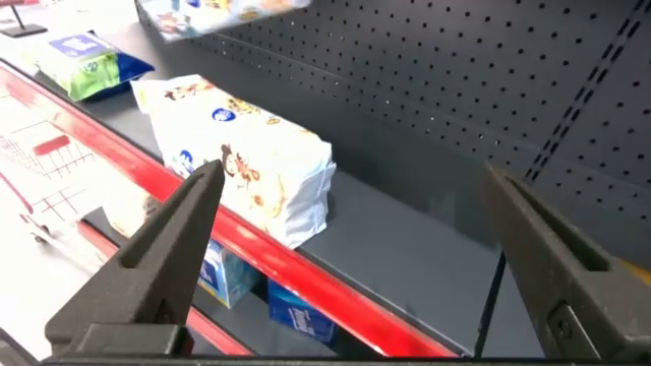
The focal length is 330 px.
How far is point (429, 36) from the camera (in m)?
0.446
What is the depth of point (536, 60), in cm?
39.5
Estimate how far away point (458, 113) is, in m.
0.479
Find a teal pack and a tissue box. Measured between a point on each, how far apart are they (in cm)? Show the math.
Teal pack: pixel (92, 69), depth ~ 50.8 cm
Tissue box: pixel (292, 313), depth ~ 65.4 cm
Difference in the image plane ~ 52.4 cm
Depth difference = 65.4 - 50.8 = 14.6 cm
Total distance = sqrt(difference in the image plane**2 + depth difference**2) = sqrt(52.4**2 + 14.6**2) = 54.4 cm
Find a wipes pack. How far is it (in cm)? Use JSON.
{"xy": [211, 127], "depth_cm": 31.9}
